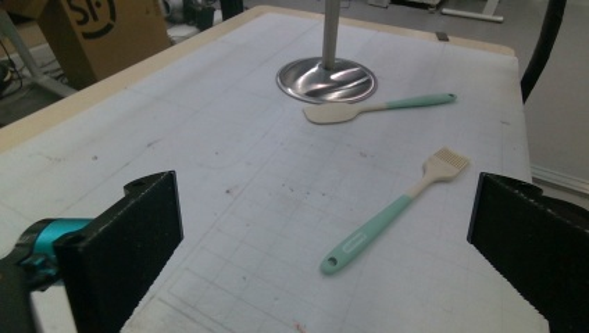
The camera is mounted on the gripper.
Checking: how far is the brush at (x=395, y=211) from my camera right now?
26.3 cm
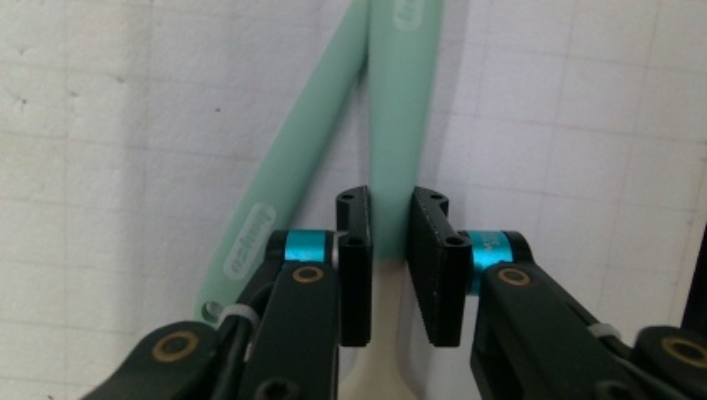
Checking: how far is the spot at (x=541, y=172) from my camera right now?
10.7 cm
